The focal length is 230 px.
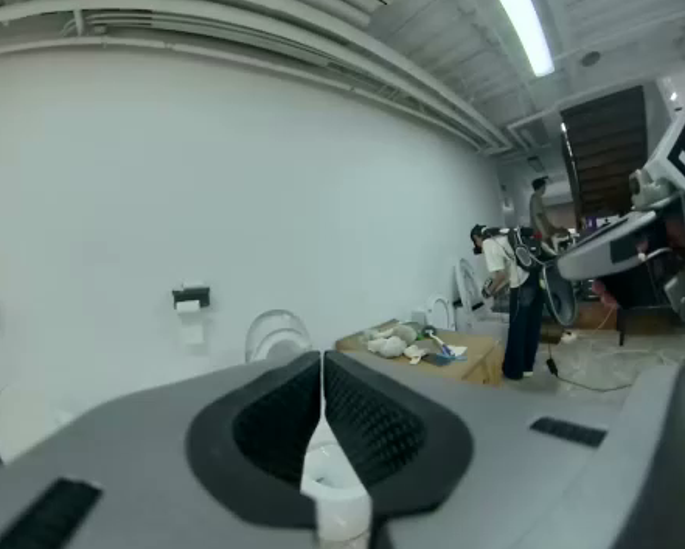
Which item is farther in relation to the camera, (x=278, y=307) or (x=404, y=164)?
(x=404, y=164)

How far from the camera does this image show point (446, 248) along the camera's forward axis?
2.368 metres

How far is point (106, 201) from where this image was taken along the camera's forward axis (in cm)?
71.6

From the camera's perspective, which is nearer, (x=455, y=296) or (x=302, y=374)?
(x=302, y=374)

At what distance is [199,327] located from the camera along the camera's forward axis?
3.195 ft

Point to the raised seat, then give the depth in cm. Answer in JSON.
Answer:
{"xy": [274, 335], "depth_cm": 105.9}

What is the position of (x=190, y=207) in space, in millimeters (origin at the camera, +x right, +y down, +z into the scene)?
(-734, -309, 961)

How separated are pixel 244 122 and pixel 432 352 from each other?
64.61 inches

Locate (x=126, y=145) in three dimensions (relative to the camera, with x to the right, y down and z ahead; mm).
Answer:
(-1025, -588, 737)

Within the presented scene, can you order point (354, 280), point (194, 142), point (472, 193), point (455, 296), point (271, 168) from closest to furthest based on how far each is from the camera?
point (194, 142)
point (271, 168)
point (354, 280)
point (455, 296)
point (472, 193)

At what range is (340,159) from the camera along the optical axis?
152.5 cm

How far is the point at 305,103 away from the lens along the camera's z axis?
52.97 inches

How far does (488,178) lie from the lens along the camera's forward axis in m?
3.427

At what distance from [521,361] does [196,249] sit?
97.15 inches

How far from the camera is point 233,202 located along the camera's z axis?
109.3 centimetres

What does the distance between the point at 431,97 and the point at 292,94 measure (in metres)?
1.333

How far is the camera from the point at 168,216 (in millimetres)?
901

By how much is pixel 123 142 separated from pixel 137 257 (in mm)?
576
